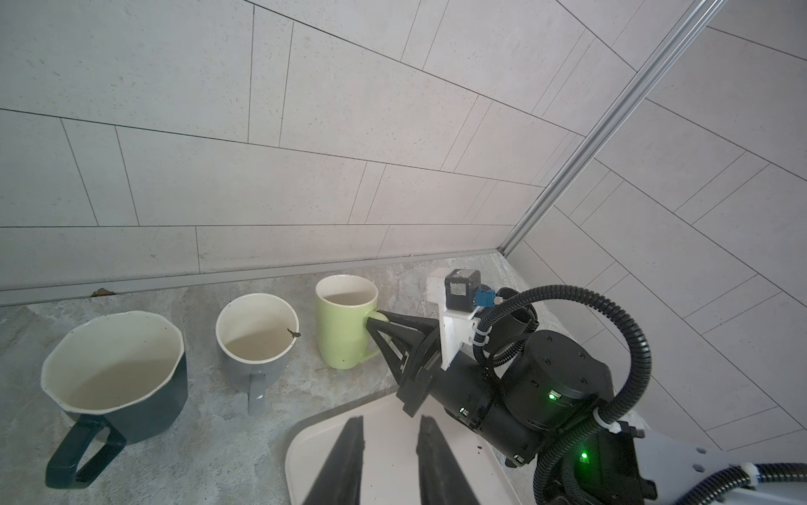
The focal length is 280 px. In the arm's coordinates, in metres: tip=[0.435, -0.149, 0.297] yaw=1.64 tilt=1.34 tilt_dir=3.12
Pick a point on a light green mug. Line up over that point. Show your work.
Light green mug: pixel (345, 323)
Going straight down, the gripper lands: below the image
Error right in the image ≈ 0.013 m
Error up in the image ≈ 0.185 m
Image right, in the arm's axes = (cos(yaw), sin(yaw)) = (cos(1.64), sin(1.64)) = (-0.069, 0.998)
Image up, in the arm's axes = (-sin(yaw), cos(yaw)) = (-0.998, -0.069)
Move = error right × image right + error up × image up = 0.013 × (-0.069, 0.998) + 0.185 × (-0.998, -0.069) = (-0.186, 0.000) m
New position = tip + move = (0.435, -0.149) + (-0.186, 0.000) = (0.249, -0.149) m
Distance to move = √((-0.186)² + 0.000²) = 0.186 m
Already lined up (within 0.02 m)? 0.186 ≥ 0.02, so no
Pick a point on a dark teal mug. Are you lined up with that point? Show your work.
Dark teal mug: pixel (118, 371)
Going straight down, the gripper lands: below the image
Error right in the image ≈ -0.186 m
Error up in the image ≈ 0.106 m
Image right, in the arm's axes = (cos(yaw), sin(yaw)) = (cos(1.64), sin(1.64)) = (-0.069, 0.998)
Image up, in the arm's axes = (-sin(yaw), cos(yaw)) = (-0.998, -0.069)
Move = error right × image right + error up × image up = -0.186 × (-0.069, 0.998) + 0.106 × (-0.998, -0.069) = (-0.093, -0.193) m
New position = tip + move = (0.435, -0.149) + (-0.093, -0.193) = (0.342, -0.342) m
Distance to move = √((-0.093)² + (-0.193)²) = 0.214 m
Lined up (within 0.02 m)? 0.214 ≥ 0.02, so no
